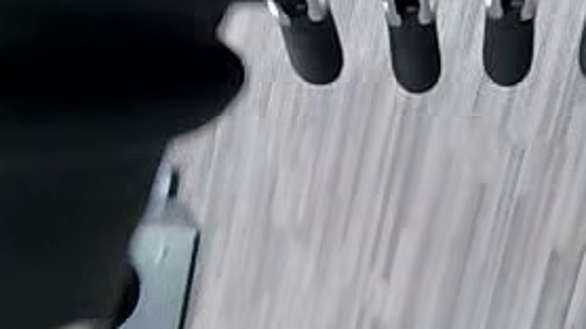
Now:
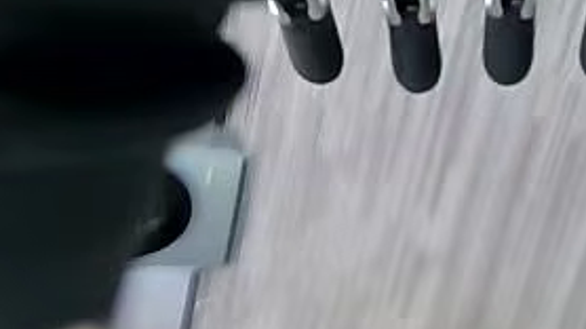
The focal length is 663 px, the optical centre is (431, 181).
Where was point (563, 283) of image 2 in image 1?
out of view
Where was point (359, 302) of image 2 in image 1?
out of view
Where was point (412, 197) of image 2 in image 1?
[365, 264]
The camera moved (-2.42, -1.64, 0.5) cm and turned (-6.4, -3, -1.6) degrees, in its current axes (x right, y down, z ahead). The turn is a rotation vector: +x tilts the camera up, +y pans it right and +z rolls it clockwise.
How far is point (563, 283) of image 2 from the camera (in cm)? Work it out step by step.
Match in image 1: out of view, so can't triangulate
Estimated depth ≈ 96.4 cm
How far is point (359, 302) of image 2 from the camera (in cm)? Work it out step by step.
Match in image 1: out of view, so can't triangulate
Estimated depth ≈ 150.7 cm
